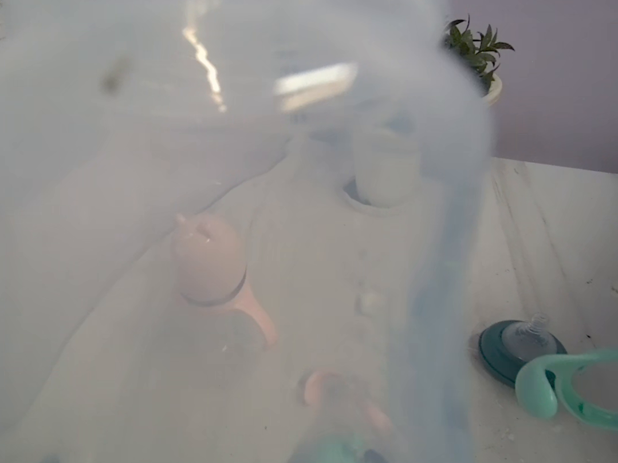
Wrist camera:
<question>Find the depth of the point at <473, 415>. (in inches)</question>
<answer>15 in.</answer>
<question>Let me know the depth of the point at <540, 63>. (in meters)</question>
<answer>0.67 m.</answer>
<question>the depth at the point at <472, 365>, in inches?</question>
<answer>16 in.</answer>
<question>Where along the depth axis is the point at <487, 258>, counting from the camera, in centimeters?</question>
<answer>53 cm.</answer>
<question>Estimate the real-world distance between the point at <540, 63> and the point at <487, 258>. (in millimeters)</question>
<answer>315 mm.</answer>
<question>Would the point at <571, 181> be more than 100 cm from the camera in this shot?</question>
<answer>No.</answer>
